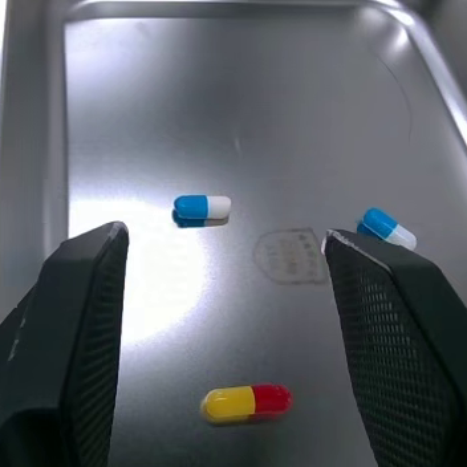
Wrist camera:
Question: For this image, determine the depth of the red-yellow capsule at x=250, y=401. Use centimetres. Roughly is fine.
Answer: 14cm.

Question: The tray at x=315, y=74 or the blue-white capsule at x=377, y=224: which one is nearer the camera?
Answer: The blue-white capsule.

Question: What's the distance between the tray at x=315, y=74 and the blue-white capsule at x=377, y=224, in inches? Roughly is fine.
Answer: 3in.

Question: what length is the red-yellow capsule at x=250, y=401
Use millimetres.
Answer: 24mm.

